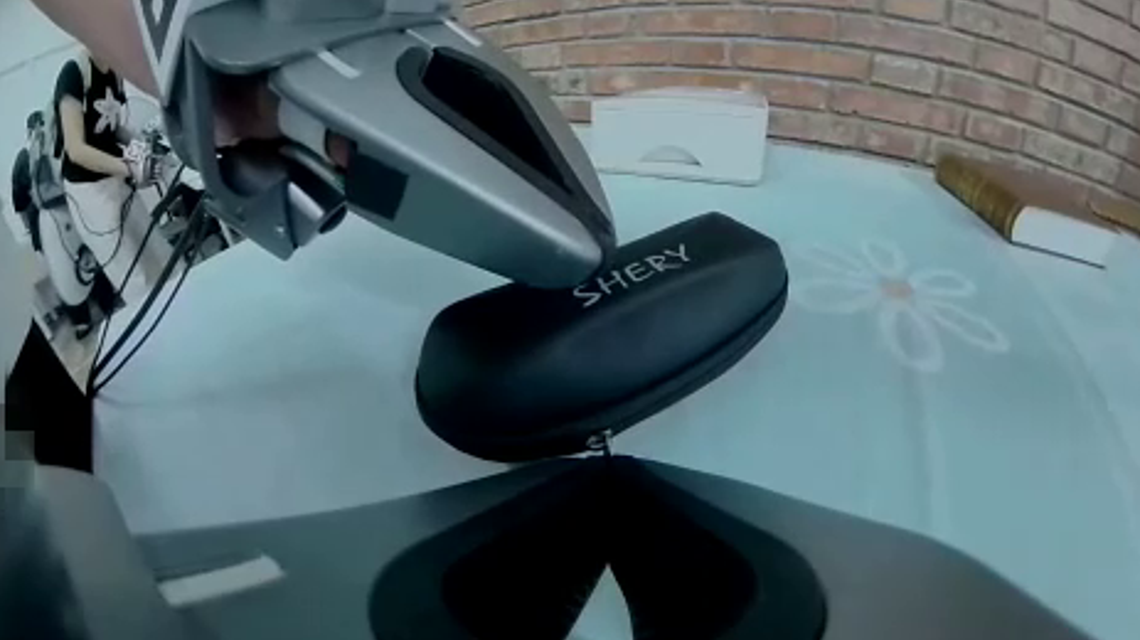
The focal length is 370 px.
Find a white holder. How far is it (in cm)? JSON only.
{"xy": [675, 131], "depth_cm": 40.3}
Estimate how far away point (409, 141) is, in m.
0.086
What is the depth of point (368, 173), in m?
0.088
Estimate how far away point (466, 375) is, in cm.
10.9
